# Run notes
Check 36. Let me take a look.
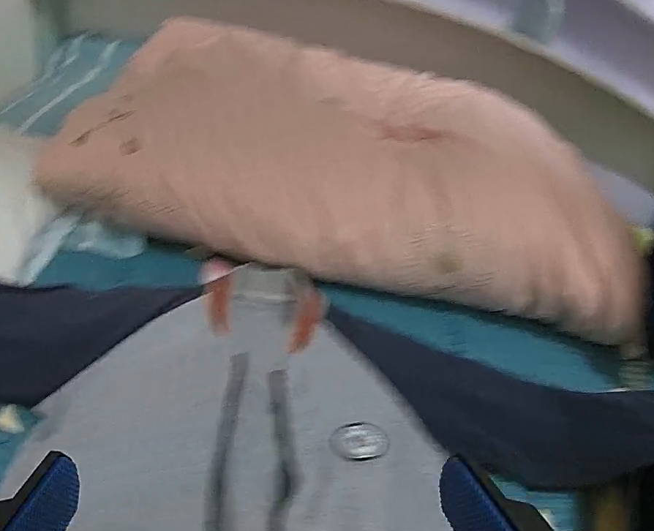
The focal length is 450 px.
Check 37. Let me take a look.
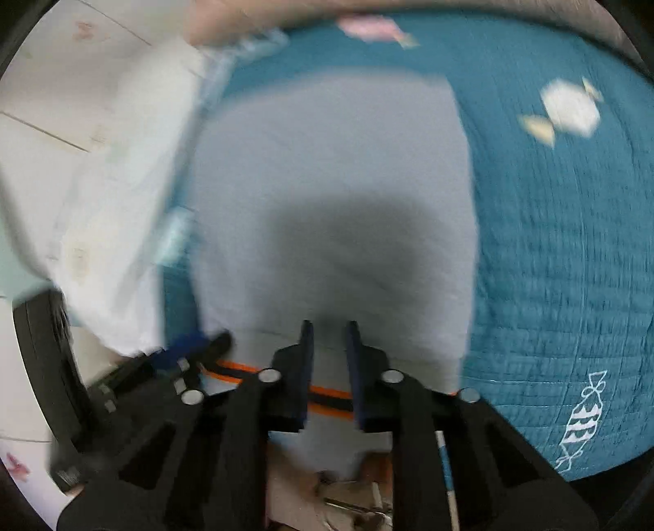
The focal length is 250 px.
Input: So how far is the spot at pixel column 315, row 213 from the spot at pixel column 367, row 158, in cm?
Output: 6.0
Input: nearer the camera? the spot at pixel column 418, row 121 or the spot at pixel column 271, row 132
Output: spot at pixel column 418, row 121
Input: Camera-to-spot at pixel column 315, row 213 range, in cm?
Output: 19.7
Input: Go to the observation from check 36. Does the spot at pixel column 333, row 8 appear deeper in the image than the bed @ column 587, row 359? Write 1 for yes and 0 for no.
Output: 1
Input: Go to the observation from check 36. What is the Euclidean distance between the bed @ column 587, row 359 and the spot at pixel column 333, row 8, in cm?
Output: 85.7
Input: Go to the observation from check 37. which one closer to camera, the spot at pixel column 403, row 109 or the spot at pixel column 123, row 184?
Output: spot at pixel column 403, row 109
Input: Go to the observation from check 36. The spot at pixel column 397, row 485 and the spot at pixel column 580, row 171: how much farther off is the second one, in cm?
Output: 28.1
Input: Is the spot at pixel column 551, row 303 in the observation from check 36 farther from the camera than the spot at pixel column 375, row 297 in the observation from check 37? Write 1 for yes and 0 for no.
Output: 1
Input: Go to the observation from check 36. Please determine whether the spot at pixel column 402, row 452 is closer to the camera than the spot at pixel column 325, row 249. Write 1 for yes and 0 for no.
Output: 1
